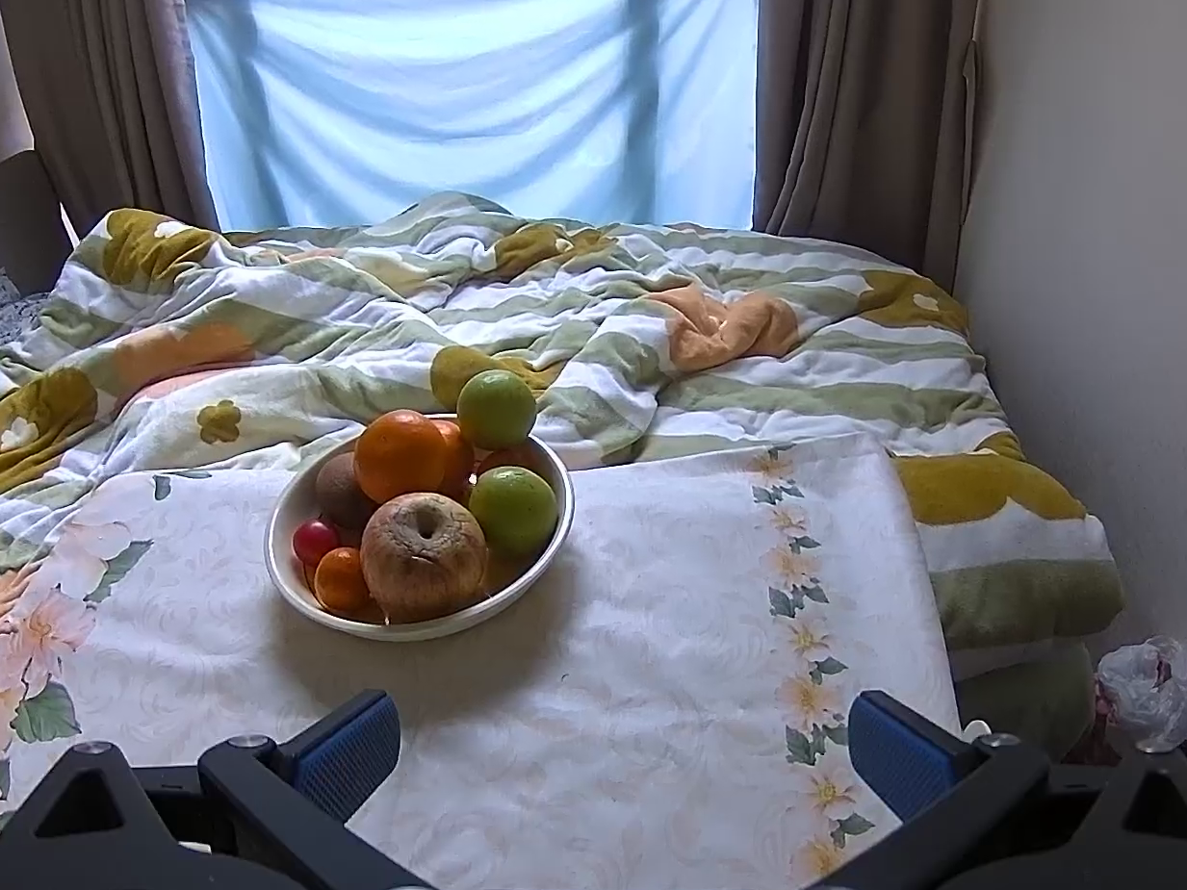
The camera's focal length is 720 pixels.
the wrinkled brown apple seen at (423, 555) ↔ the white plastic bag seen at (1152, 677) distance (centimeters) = 78.0
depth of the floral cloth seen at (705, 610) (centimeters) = 41.3
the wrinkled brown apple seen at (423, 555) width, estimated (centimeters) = 6.9
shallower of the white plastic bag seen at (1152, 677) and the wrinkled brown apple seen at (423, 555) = wrinkled brown apple
